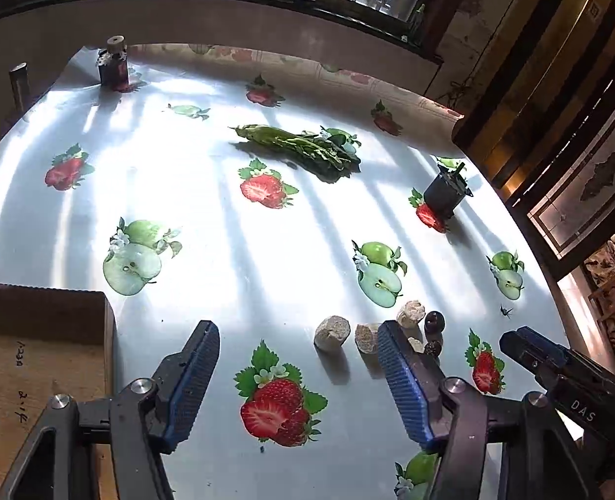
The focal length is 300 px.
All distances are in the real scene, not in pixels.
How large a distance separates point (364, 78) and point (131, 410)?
2.135ft

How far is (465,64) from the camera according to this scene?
110.2 cm

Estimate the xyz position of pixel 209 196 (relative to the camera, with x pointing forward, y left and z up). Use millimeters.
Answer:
(331, 113, 62)

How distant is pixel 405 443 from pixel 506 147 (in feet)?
4.56

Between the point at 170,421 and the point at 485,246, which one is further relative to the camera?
the point at 485,246

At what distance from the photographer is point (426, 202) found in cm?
46.8

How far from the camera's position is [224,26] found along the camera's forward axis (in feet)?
2.87

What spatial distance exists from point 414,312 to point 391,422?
11.8 centimetres

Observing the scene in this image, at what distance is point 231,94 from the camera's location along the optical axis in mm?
487

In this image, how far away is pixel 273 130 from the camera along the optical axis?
402mm

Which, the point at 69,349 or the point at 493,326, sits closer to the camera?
the point at 69,349

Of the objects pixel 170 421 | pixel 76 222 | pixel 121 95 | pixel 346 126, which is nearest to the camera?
pixel 170 421

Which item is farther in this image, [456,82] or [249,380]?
[456,82]

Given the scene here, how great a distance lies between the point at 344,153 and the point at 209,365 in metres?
0.40

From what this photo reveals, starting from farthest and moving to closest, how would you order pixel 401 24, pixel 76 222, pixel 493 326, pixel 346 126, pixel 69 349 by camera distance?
pixel 401 24, pixel 346 126, pixel 493 326, pixel 76 222, pixel 69 349

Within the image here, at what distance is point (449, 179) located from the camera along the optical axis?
0.44 meters

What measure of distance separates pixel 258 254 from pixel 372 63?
46.14 inches

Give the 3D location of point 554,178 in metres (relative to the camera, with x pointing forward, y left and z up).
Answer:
(1.822, -2.046, 0.581)

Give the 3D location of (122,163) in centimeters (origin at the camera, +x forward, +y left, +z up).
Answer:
(31.9, 23.3, 10.9)

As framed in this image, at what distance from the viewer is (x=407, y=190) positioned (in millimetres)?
473

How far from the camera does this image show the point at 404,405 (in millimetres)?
86

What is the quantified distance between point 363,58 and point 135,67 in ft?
3.16

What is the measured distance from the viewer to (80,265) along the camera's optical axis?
23.2cm
